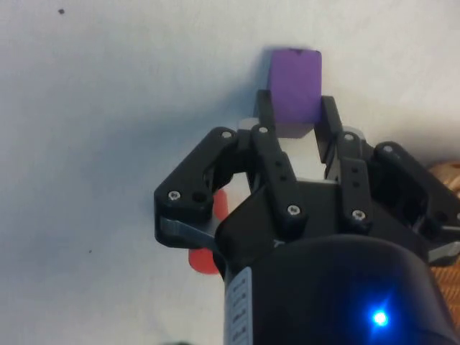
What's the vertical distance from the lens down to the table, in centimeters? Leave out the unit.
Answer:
24.6
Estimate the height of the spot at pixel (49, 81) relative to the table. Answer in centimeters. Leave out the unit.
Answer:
0.0
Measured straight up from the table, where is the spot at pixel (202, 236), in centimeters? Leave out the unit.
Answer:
13.8
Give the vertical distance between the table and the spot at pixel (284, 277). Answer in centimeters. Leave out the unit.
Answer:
17.4
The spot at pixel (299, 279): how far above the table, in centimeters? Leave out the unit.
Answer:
17.6
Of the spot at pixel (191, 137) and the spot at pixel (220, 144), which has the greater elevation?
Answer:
spot at pixel (220, 144)
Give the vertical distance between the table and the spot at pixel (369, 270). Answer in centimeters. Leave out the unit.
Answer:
17.6
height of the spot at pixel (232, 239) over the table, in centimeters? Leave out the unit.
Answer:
15.0
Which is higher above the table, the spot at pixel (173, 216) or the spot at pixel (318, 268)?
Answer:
spot at pixel (318, 268)
